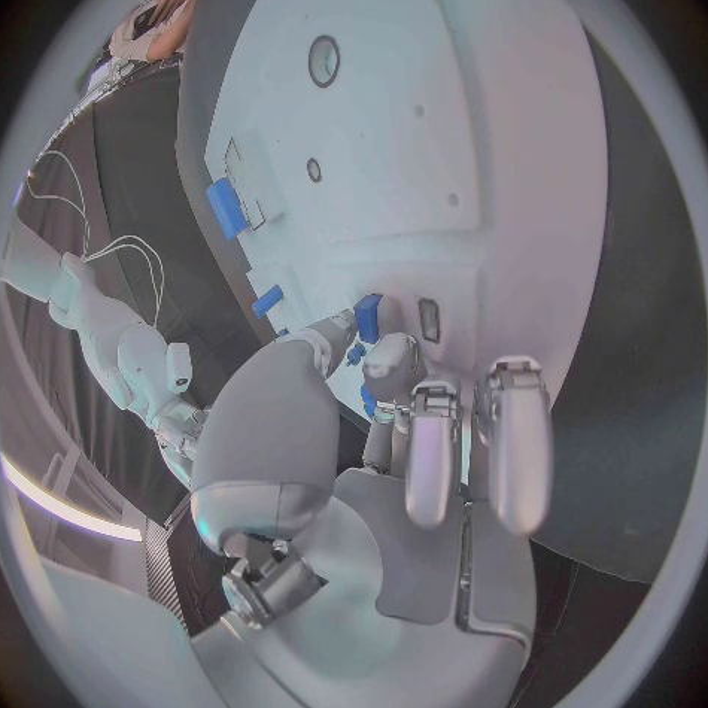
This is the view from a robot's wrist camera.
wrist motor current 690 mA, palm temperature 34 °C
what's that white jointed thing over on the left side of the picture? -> it's another robot arm.
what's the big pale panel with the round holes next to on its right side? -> a dark grey surface
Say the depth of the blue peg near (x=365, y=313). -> About 4.7 inches
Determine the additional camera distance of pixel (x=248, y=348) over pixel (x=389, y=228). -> About 41.1 inches
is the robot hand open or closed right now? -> it's partly closed, with the thumb and a finger curled in around a blue piece.
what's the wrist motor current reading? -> 690 mA
